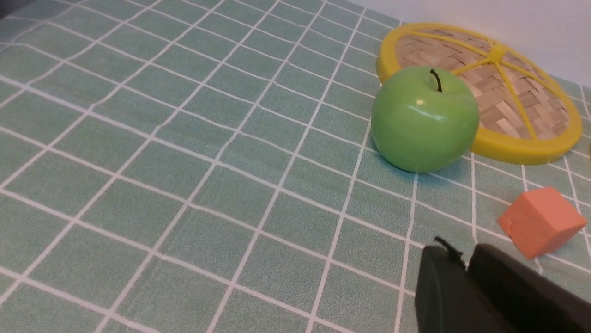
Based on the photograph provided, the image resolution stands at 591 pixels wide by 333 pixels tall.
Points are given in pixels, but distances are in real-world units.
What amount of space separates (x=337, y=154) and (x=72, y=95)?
19.6 centimetres

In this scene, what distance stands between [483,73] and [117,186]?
0.35 m

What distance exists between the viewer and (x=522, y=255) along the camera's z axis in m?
0.30

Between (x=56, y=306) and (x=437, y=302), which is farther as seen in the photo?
(x=56, y=306)

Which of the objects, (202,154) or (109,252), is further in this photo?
(202,154)

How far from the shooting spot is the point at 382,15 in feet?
1.73

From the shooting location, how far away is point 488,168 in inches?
14.33

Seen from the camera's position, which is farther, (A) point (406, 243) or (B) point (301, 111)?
(B) point (301, 111)

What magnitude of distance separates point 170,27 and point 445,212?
291 millimetres

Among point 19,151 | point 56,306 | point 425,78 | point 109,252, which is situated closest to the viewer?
point 56,306

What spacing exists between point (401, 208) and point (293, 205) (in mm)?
82

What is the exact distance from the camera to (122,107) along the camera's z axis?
30.0 centimetres

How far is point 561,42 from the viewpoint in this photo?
504 mm

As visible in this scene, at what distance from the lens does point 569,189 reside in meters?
0.37

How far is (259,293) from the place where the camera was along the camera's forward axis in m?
0.23

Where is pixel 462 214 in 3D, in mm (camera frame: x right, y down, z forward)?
(124, 32, 315)

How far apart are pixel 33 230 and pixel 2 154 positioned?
6.1 centimetres

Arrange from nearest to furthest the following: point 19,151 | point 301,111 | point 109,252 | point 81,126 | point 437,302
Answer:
point 437,302
point 109,252
point 19,151
point 81,126
point 301,111

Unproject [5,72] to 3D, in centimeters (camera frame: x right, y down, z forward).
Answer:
(-20.6, -7.0, 29.4)

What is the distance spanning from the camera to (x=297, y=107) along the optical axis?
1.160ft

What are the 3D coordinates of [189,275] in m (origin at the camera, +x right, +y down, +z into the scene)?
(-0.058, 0.056, 0.226)

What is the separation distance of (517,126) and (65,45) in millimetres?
392

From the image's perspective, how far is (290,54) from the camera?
409 millimetres
